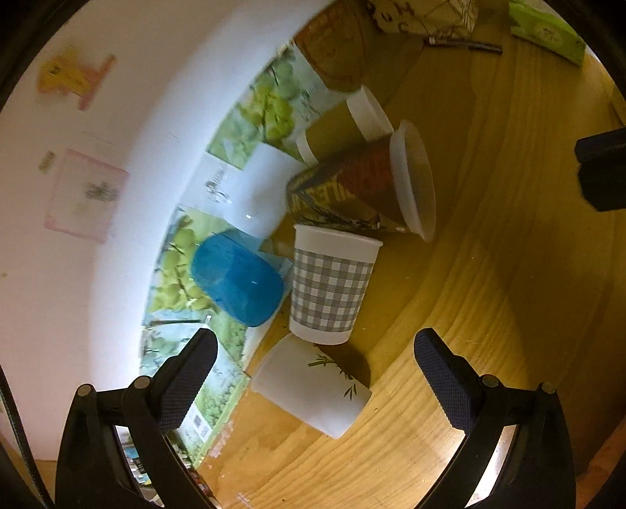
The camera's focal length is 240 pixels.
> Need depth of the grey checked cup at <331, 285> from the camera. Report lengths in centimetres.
Estimated at 18.1 centimetres.
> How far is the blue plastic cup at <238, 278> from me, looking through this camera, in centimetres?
25.8 centimetres or so.
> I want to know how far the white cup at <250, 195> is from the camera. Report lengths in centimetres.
Depth: 27.3 centimetres.
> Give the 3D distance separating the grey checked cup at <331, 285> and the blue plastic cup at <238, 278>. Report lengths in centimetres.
approx 12.3 centimetres
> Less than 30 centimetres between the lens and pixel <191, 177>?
yes
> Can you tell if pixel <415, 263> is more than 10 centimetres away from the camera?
yes
